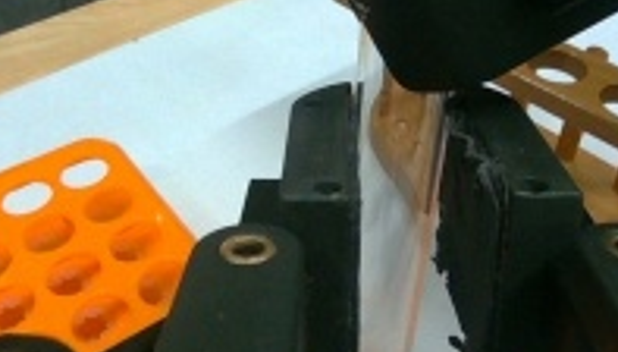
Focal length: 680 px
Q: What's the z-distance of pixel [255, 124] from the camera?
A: It's about 36.3 centimeters away.
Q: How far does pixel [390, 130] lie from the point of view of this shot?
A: It's roughly 8.4 centimeters from the lens.
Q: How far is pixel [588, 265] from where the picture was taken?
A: 6.9 centimeters from the camera.
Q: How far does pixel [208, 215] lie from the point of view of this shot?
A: Roughly 31.7 centimeters from the viewpoint.
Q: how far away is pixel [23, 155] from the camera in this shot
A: About 34.9 centimeters from the camera.
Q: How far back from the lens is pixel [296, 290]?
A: Looks like 6.7 centimeters.
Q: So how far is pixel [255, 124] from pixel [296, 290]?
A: Estimated: 30.1 centimeters.
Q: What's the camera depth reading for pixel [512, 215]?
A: Depth: 7.4 centimeters.
